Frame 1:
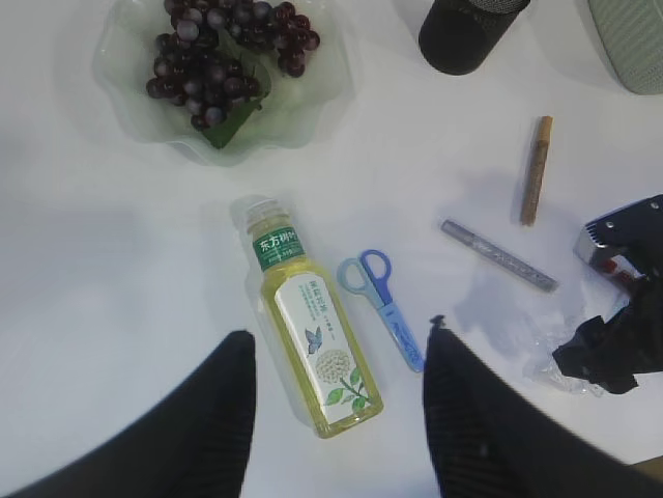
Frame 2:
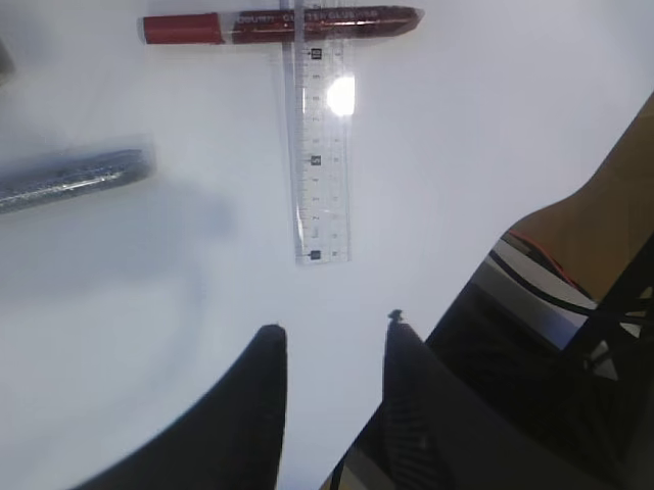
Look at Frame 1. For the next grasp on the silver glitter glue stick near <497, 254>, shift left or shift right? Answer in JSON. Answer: {"answer": "right"}
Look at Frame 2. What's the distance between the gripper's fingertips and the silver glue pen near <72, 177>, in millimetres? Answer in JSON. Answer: {"answer_mm": 162}
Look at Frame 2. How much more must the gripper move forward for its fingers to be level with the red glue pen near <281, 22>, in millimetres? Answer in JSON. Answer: {"answer_mm": 146}
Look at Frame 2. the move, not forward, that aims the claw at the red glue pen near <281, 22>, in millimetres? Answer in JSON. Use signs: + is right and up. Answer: {"right_mm": -24, "up_mm": 78}
